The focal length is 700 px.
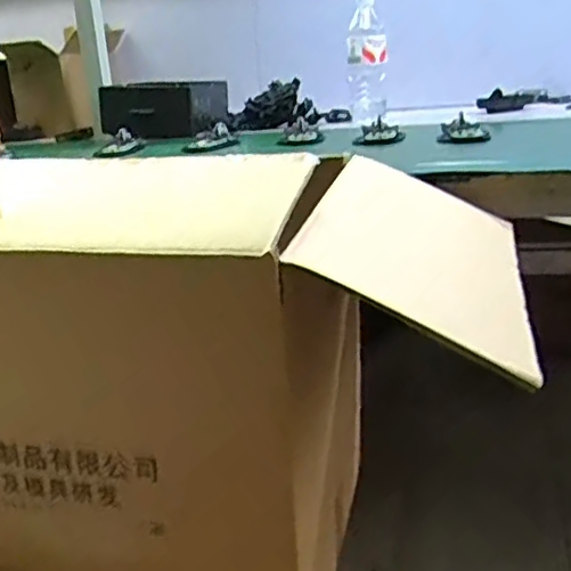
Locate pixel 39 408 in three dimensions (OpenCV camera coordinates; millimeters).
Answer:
(-192, 96, 544)

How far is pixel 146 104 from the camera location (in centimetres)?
130.6

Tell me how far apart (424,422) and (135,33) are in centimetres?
105.0

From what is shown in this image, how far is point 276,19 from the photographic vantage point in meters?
1.434

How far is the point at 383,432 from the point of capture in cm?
133.2

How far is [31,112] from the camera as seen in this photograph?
1.450 m

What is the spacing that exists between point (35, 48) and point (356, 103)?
2.141ft

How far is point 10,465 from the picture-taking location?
567 millimetres

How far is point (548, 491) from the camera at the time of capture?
1.297 meters

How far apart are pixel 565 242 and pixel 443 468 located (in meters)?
0.528

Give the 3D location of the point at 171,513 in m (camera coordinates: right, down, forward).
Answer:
(-0.088, 0.175, 0.540)

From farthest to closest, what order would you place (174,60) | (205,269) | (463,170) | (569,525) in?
(174,60) > (569,525) > (463,170) > (205,269)

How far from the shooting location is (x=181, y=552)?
0.550 metres

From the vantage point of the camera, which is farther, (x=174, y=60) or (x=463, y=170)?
(x=174, y=60)

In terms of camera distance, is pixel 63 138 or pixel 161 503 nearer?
pixel 161 503

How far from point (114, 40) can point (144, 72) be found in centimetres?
9.4

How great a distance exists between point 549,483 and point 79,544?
38.84 inches

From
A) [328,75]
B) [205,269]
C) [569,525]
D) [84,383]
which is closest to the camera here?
[205,269]

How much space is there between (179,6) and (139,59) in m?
0.152

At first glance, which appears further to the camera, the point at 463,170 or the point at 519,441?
the point at 519,441

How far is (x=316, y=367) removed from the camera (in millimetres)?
581

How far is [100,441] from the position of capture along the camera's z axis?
0.537 m

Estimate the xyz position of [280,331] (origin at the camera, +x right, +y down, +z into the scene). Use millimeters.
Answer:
(-3, 31, 473)
